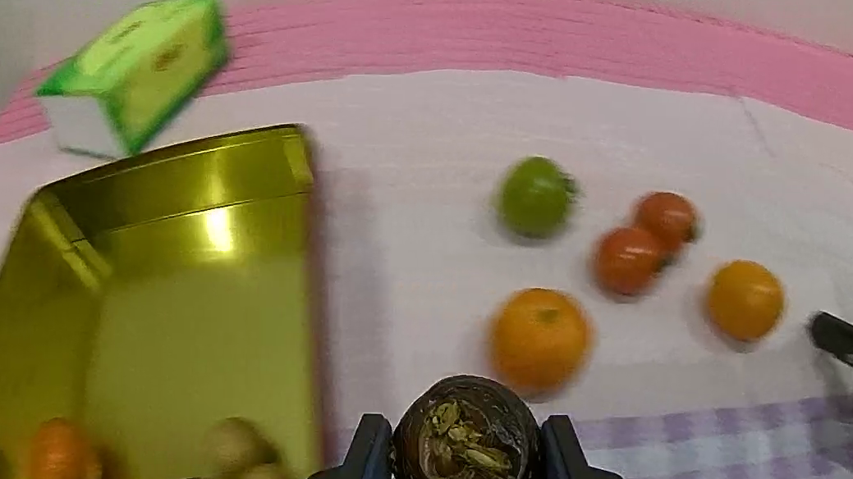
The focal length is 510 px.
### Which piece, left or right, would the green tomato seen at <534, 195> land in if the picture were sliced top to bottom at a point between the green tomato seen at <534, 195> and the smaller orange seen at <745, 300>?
left

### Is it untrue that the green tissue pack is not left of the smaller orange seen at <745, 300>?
yes

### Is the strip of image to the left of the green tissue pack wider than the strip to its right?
no

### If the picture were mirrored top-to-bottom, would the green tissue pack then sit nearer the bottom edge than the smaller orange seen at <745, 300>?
yes

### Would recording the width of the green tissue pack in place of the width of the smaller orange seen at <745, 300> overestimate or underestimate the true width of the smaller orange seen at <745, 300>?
overestimate

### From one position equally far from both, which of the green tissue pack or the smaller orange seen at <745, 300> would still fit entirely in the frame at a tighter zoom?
the smaller orange

